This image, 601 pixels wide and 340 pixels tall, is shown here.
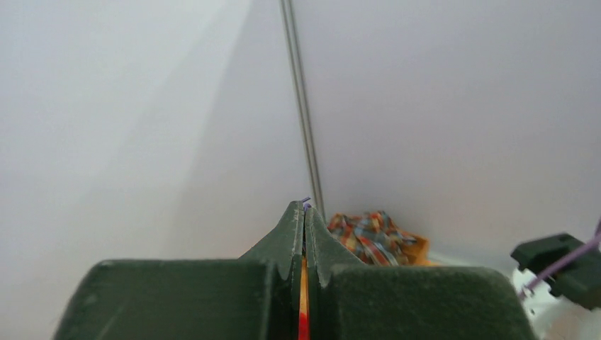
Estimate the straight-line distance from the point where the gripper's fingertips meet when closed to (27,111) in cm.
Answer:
55.4

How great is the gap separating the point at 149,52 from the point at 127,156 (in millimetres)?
213

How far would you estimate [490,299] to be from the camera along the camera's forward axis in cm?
3.3

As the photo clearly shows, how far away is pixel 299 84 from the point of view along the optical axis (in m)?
0.999

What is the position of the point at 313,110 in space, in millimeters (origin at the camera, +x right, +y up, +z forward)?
(26, 210, 1036)

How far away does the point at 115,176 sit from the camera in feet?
1.947

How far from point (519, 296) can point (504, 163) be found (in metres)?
0.473

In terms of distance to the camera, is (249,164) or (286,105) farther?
(286,105)

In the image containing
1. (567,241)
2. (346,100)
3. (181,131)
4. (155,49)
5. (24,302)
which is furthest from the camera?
(346,100)

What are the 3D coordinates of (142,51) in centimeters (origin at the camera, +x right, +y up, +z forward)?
(-32.3, 24.0, 59.8)

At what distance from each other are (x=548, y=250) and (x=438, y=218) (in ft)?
1.796

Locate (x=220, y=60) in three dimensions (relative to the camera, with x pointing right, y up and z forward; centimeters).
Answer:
(-21.1, 27.7, 74.9)

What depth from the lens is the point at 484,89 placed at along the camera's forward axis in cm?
73.1

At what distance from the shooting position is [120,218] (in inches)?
24.09

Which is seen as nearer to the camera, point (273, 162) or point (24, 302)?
point (24, 302)

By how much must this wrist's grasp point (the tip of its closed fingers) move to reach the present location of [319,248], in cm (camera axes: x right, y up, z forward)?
(0.5, -0.4, -5.8)

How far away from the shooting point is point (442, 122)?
821mm

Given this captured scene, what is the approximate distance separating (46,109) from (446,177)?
924 millimetres

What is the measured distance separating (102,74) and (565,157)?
3.260ft

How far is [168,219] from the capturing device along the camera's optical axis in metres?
0.700

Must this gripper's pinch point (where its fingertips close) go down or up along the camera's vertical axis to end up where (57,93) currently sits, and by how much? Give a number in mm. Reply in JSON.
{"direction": "up", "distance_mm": 151}

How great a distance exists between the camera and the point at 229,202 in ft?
2.780

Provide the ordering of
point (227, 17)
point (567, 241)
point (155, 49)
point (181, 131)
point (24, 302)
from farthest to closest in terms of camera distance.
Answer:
point (227, 17)
point (181, 131)
point (155, 49)
point (24, 302)
point (567, 241)

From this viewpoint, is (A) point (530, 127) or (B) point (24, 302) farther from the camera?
(A) point (530, 127)

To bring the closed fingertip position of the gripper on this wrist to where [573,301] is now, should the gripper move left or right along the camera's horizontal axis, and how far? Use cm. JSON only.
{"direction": "right", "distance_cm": 32.2}

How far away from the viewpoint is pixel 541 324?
40.8cm

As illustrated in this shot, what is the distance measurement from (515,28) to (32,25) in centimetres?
89.0
